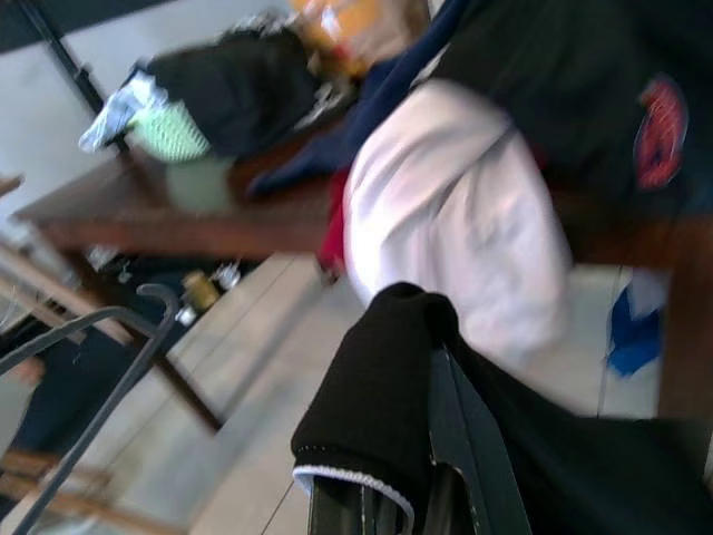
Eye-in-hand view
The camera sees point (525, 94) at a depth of 24.0 cm.
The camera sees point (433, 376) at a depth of 8.2 cm.
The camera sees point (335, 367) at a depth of 8.5 cm.
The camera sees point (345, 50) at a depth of 71.3 cm.
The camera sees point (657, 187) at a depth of 23.0 cm.
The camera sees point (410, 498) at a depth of 6.2 cm.
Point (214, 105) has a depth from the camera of 60.4 cm.
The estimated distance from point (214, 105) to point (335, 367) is 60.0 cm.
